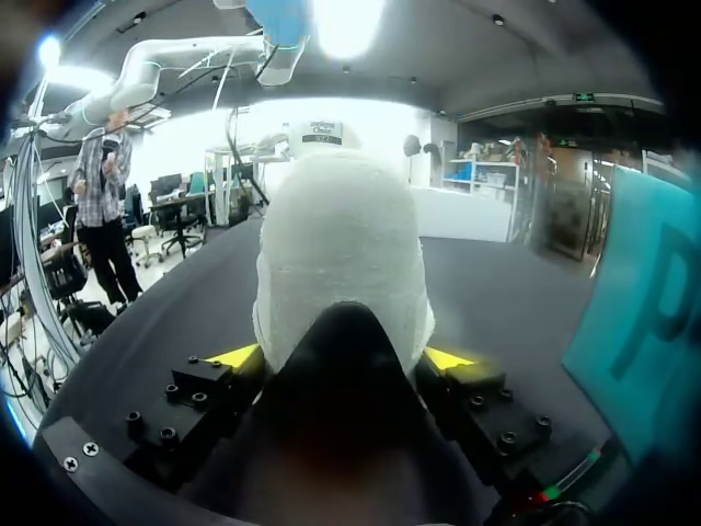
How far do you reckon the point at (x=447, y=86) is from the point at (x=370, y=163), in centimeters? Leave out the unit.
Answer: 517.0
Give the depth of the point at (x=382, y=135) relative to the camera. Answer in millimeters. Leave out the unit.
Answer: 4145
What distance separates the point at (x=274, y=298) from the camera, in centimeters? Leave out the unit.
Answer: 8.1
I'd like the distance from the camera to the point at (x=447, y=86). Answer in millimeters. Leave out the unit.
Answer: 3214
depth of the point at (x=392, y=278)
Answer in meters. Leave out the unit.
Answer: 0.081
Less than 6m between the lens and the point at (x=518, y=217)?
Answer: Yes
